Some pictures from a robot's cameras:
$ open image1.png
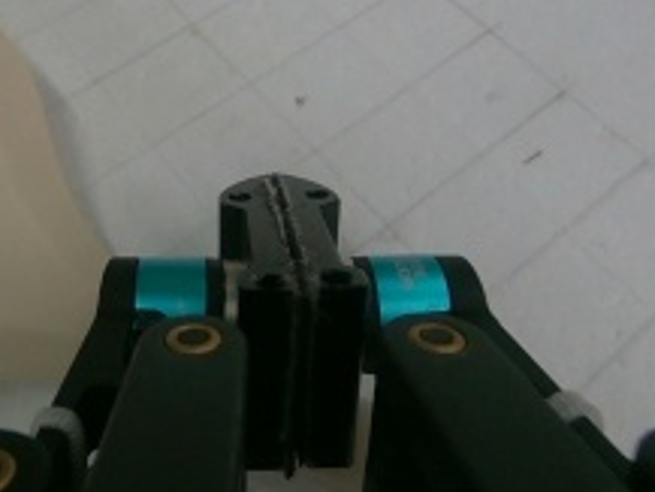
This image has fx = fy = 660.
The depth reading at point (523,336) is 116 millimetres.
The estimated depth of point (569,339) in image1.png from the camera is 117 millimetres.
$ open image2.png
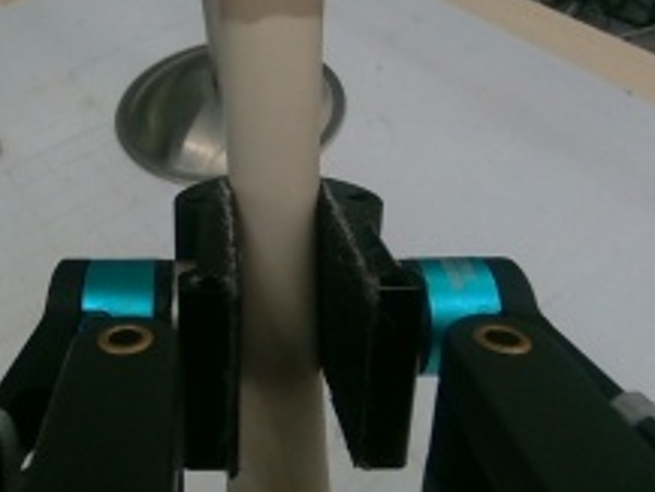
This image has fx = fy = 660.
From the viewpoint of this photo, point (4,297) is 319 millimetres away.
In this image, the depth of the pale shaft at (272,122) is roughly 87 millimetres.
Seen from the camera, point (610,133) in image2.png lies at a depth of 405 millimetres.
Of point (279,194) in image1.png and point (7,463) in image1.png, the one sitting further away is point (279,194) in image1.png.
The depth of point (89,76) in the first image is 124 millimetres.
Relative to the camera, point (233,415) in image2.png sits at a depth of 79 millimetres.
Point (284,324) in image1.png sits 73 millimetres from the camera.
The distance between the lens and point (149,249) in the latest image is 342 millimetres.
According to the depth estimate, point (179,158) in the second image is 386 millimetres from the camera.
